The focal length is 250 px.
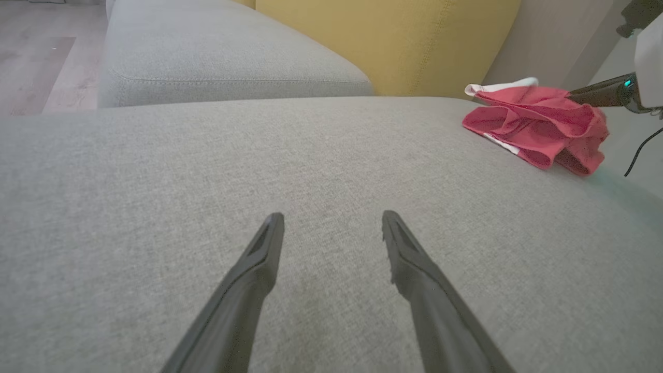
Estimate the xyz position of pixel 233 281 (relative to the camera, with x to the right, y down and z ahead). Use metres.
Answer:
(-0.028, 0.024, 0.073)

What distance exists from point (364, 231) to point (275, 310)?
0.066 m

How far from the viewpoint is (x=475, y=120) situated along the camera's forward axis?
1.077 feet

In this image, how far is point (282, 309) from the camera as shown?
0.347 feet

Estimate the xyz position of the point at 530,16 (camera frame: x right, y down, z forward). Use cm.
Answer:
(51.9, -47.4, 62.4)

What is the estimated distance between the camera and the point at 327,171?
18.6 centimetres

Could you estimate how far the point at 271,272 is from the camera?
0.084m

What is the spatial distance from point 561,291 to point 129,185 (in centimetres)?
26.2

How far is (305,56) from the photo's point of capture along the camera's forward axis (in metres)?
0.572

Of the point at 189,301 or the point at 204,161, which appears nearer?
the point at 189,301

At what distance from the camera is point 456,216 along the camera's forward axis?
176 mm

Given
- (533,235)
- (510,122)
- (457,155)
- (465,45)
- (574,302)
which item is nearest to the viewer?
(574,302)

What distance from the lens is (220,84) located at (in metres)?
0.438

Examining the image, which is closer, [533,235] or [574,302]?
[574,302]

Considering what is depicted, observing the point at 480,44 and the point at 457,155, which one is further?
the point at 480,44

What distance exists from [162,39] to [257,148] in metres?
0.454

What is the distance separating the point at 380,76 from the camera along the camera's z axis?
26.27 inches

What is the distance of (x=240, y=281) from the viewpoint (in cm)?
7.3

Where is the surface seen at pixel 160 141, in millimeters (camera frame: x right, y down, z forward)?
(-125, -42, 182)

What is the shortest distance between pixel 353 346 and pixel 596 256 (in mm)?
212

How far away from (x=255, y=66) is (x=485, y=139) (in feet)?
1.376

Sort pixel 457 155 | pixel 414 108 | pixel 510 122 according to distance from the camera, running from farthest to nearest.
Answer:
pixel 414 108 > pixel 510 122 > pixel 457 155

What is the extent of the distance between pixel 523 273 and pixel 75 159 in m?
0.285
